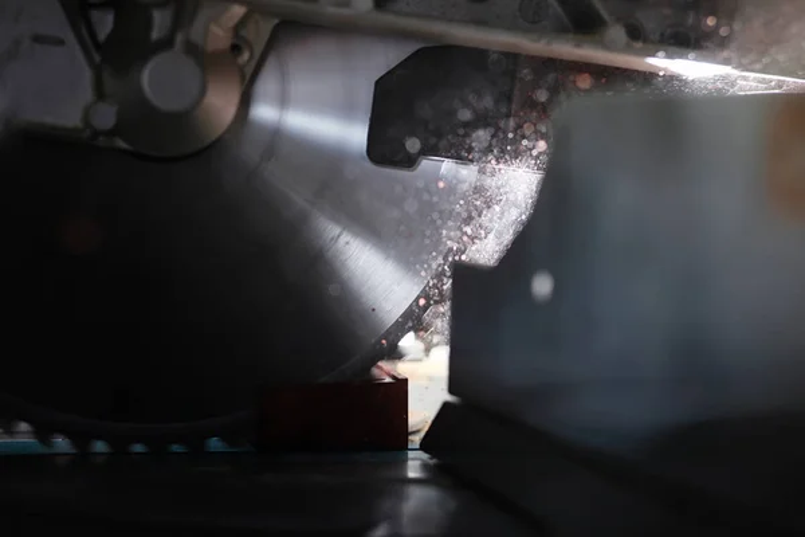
### Which is closer to where the photo was taken from, the round metal cap near (173,82) or the point at (684,218)? Reply in plain English.
It's the point at (684,218).

### Report the depth value at the point at (515,273). A rough figure will do. Reply in plain English.
The depth is 32in.

### What's the range from the camera to the point at (459,294)? A rough figure will do. Reply in plain English.
Somewhere near 34in.

### The point at (796,73) is how far from the camera? A rough figure will do. Reply in plain English.
Depth: 33in.

### From the round metal cap near (173,82), how far is the point at (684,218)? A rough figure will do. Reply in plain English.
The distance is about 13in.

### How far apart are the point at (515,273) and the point at (796,73) in real space, point to point? A rough figure will do. Reply in plain English.
About 9in, straight-line.

